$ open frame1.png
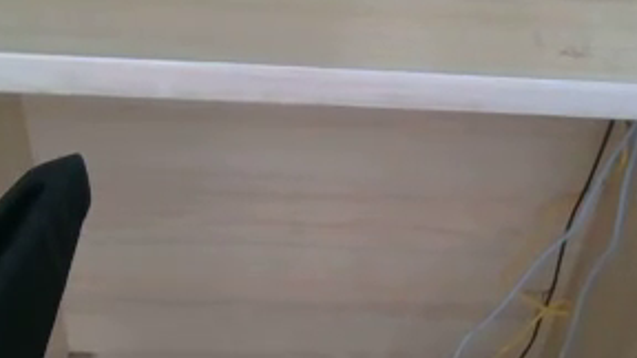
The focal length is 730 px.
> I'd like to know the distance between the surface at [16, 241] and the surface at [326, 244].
0.841 m
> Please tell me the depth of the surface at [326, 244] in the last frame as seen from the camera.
0.939 m
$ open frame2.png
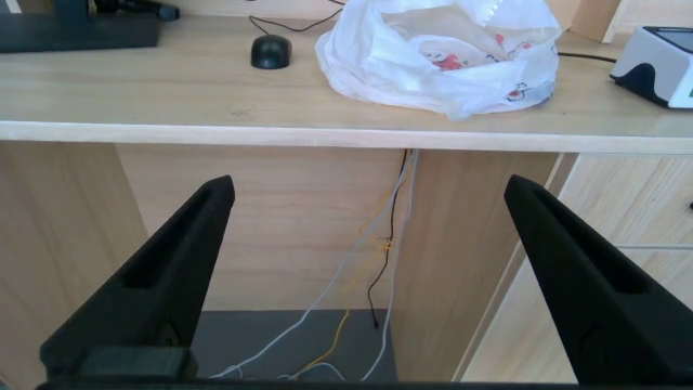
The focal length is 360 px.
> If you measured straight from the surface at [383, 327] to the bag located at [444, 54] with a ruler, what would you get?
0.895 m
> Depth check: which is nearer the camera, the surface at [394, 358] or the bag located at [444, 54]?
the bag located at [444, 54]
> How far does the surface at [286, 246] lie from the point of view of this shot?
1.017 m
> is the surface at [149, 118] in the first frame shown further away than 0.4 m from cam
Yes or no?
yes
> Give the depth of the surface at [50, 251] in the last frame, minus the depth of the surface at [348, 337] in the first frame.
-0.407 m
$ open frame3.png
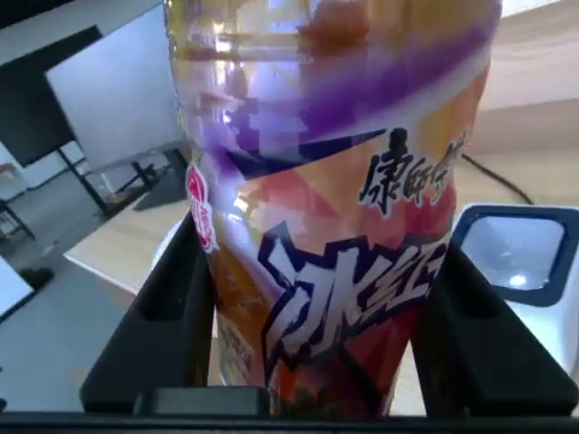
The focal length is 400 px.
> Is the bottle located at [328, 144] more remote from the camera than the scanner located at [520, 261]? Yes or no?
no
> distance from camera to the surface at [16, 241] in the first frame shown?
0.103 m
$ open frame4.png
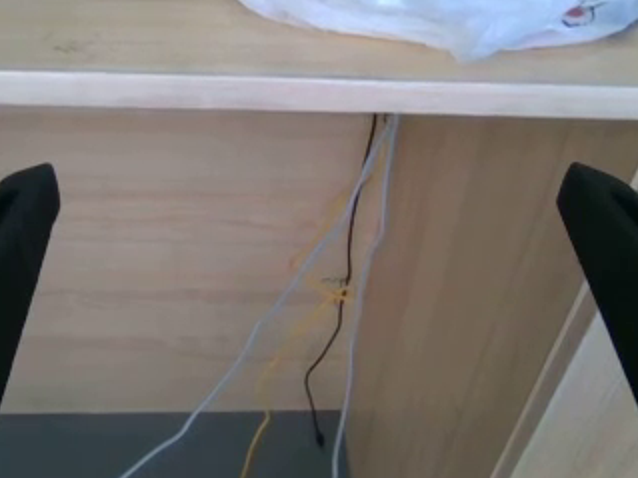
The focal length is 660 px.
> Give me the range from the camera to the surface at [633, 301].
0.112 m
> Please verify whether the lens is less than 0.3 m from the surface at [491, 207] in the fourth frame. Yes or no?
no
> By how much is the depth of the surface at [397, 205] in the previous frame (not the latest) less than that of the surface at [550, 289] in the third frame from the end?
0.034 m
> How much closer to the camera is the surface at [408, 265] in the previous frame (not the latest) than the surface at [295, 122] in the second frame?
0.248 m
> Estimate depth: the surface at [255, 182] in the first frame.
0.876 m
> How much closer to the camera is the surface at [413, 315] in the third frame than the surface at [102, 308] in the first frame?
0.906 m
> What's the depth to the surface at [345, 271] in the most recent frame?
0.987 m
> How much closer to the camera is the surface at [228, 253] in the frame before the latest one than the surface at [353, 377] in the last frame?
0.998 m
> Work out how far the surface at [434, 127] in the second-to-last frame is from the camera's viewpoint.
0.064 m
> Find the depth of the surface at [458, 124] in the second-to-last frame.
0.067 m
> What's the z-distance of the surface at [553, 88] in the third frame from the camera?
0.550 m
